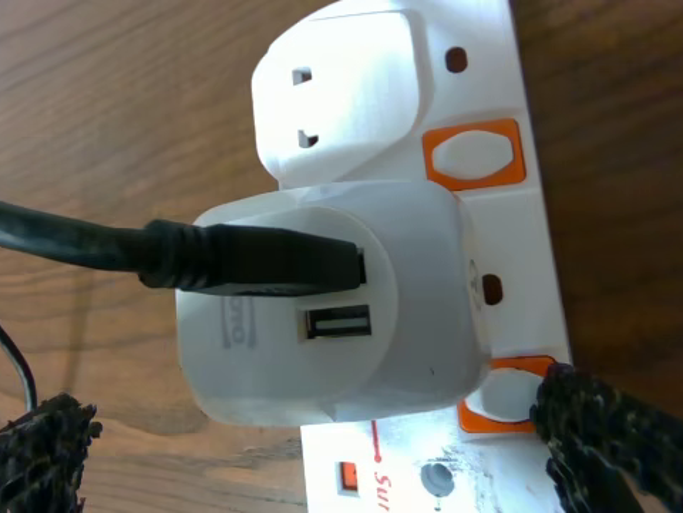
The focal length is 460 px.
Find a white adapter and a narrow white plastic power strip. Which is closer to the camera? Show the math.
White adapter: pixel (364, 354), depth ≈ 8.1 cm
Narrow white plastic power strip: pixel (390, 87), depth ≈ 11.1 cm
Depths: 8.1 < 11.1
Answer: white adapter
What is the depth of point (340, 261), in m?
0.075
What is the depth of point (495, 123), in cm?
10.7
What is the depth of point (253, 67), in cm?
17.3
